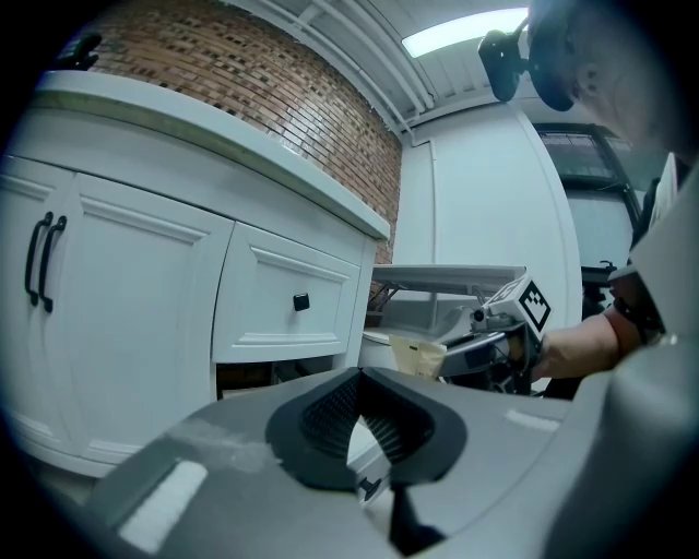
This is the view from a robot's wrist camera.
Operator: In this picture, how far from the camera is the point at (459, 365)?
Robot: About 15.6 cm
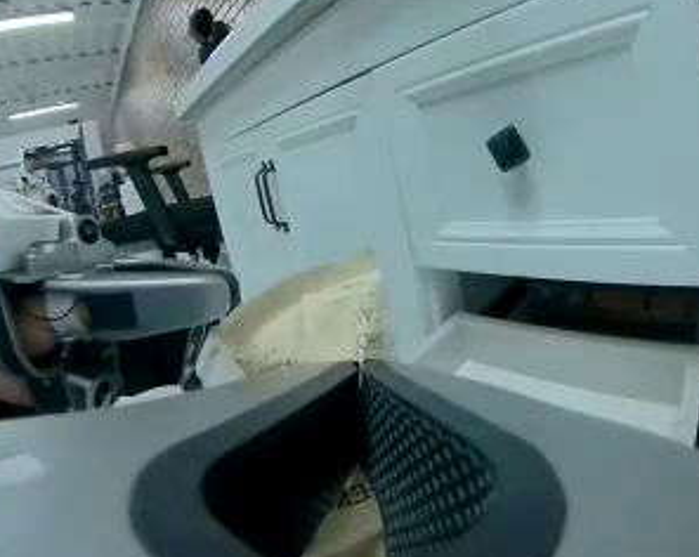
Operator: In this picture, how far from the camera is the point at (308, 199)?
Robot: About 52.4 cm
